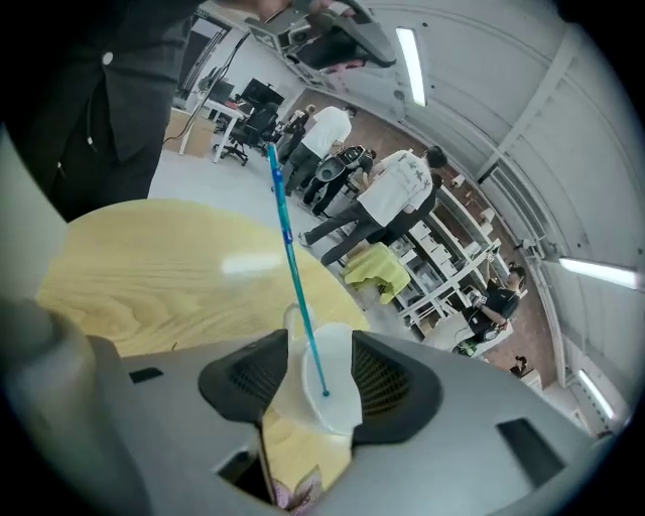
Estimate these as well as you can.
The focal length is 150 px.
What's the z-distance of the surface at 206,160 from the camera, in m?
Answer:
The camera is 1.627 meters from the surface at 206,160.
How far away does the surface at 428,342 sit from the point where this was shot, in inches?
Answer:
Roughly 54.4 inches.
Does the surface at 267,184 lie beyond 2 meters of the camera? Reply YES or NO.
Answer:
YES
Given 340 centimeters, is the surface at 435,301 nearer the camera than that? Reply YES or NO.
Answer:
YES
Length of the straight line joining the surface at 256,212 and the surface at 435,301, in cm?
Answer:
Roughly 306.0 centimeters.
